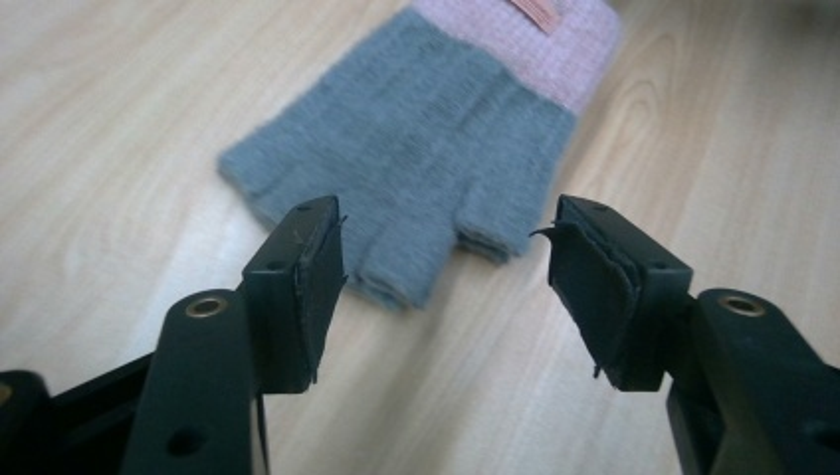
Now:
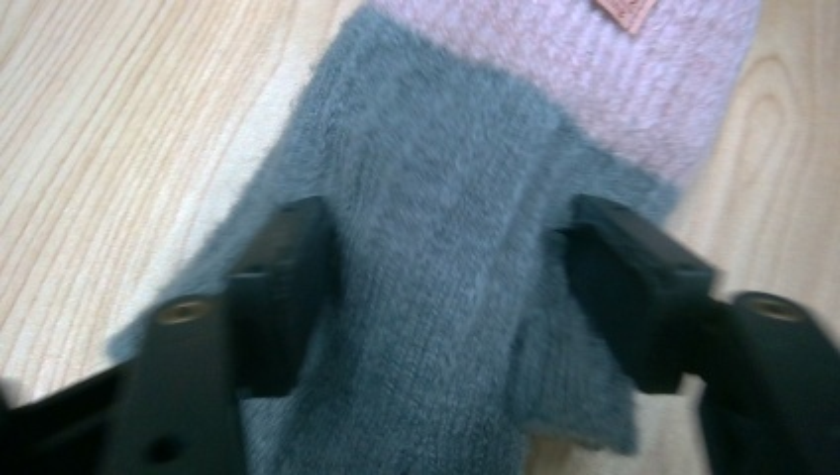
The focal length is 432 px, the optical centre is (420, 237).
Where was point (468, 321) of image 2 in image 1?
[444, 175]
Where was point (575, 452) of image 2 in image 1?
[498, 269]
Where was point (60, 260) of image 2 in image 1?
[195, 118]
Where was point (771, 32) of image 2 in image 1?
[649, 68]
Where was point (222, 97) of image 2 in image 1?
[311, 48]
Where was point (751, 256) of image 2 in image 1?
[620, 183]
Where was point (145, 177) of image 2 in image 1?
[256, 82]
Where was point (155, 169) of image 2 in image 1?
[263, 79]
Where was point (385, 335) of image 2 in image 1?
[395, 175]
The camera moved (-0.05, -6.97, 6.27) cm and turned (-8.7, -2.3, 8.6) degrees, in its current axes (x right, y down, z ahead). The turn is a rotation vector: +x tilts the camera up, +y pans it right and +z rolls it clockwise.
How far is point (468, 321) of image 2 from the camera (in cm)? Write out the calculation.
Match in image 1: (444, 175)
Lens distortion: small
With the camera's turn undone = (444, 175) rotated by (8.7, 2.3, -8.6) degrees = (448, 102)
Parallax in y = 102 - 321 = -219 px
Pixels from centre = 102 - 237 = -135 px
Depth = (focal length · move down - pixels from centre · move ahead) / parallax = (432 · (-6.97) - (-135) · 6.27) / (-219) = (-3011.04 - (-846.45)) / (-219) = -2164.59 / (-219) = 9.9 cm
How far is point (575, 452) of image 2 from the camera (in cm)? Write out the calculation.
Match in image 1: (498, 269)
Lens distortion: small
With the camera's turn undone = (498, 269) rotated by (8.7, 2.3, -8.6) degrees = (515, 190)
Parallax in y = 190 - 452 = -262 px
Pixels from centre = 190 - 237 = -47 px
Depth = (focal length · move down - pixels from centre · move ahead) / parallax = (432 · (-6.97) - (-47) · 6.27) / (-262) = (-3011.04 - (-294.69)) / (-262) = -2716.35 / (-262) = 10.4 cm
